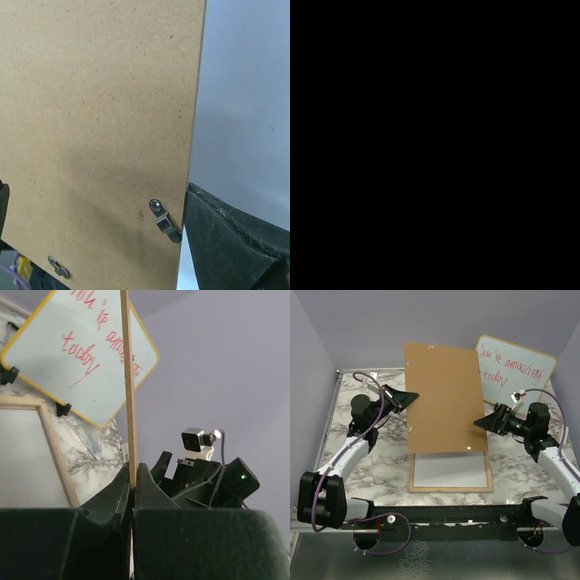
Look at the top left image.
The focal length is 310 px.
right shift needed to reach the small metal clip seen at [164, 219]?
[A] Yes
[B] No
[A] Yes
